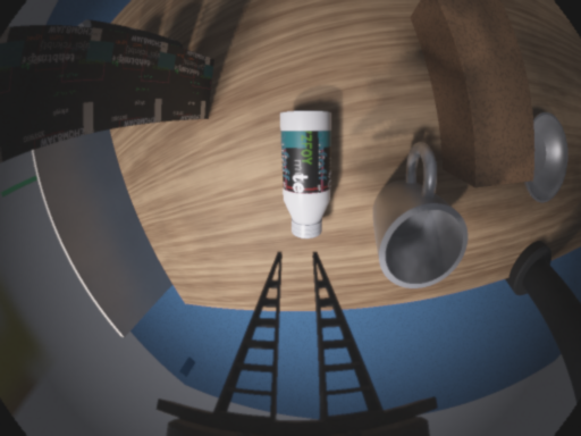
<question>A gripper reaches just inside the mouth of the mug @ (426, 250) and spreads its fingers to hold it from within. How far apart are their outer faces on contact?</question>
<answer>0.064 meters.</answer>
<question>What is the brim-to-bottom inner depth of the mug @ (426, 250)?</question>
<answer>0.072 meters.</answer>
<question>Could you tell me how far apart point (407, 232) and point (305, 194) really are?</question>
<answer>0.120 meters.</answer>
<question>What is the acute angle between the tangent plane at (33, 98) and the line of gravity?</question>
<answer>0°.</answer>
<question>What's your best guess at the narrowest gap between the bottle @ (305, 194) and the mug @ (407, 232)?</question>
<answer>0.043 meters.</answer>
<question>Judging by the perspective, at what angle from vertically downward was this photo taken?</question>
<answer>28°.</answer>
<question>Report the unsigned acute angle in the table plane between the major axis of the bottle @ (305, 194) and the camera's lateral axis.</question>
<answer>88°.</answer>
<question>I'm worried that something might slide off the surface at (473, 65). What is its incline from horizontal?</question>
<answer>0°.</answer>
